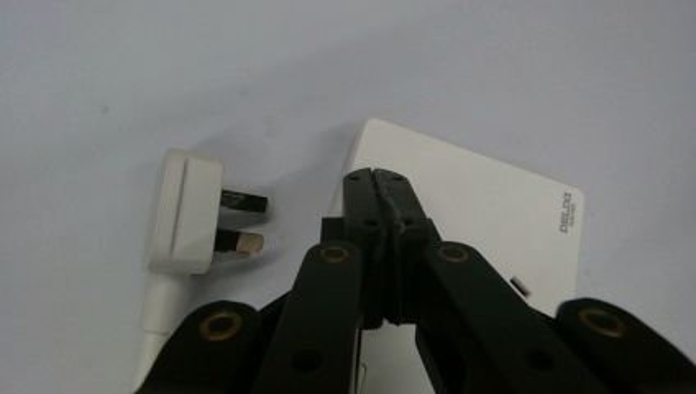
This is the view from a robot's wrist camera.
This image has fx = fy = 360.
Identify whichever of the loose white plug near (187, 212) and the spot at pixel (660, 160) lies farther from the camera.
the spot at pixel (660, 160)

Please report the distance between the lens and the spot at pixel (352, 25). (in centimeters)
16.1 centimeters

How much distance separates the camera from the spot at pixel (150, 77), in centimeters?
14.3 centimeters

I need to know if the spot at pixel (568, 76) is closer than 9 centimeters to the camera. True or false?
false

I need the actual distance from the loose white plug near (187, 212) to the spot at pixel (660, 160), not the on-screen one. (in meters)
0.203 meters

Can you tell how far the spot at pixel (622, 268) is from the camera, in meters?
0.148 meters

